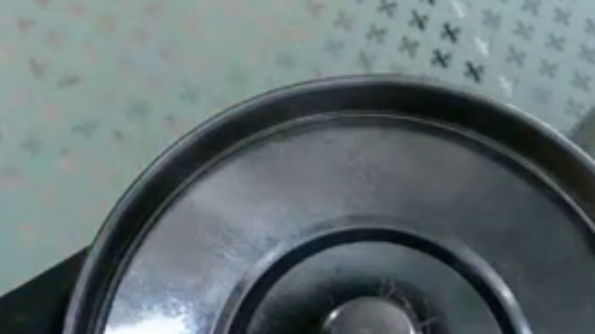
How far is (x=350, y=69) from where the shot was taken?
226 millimetres

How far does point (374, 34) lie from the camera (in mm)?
232

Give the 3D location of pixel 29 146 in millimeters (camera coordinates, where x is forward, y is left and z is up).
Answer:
(204, 76, 6)

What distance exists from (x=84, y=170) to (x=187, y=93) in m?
0.038

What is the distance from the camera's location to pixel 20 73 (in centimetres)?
21.3

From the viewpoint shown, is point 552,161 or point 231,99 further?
point 231,99

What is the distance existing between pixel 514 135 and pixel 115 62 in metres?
0.153

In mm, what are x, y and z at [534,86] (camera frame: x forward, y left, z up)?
(230, -77, 26)

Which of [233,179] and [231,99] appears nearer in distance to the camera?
[233,179]

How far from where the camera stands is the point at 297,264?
90 millimetres

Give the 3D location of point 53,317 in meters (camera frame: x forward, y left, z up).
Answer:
(0.083, 0.028, -0.017)

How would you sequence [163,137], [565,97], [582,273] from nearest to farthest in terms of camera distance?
1. [582,273]
2. [163,137]
3. [565,97]

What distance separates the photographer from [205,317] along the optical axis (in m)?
0.088

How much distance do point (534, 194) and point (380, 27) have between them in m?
0.150

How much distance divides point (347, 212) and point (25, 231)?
0.428 ft

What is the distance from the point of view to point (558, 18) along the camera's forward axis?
242mm

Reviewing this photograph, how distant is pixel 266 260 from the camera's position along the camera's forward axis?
0.090 metres

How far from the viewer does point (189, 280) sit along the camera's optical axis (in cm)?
8.9

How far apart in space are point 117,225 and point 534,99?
6.84 inches

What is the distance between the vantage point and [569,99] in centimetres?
22.9

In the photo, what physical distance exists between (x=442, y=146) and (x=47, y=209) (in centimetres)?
13.6

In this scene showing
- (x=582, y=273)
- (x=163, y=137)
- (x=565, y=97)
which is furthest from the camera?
(x=565, y=97)
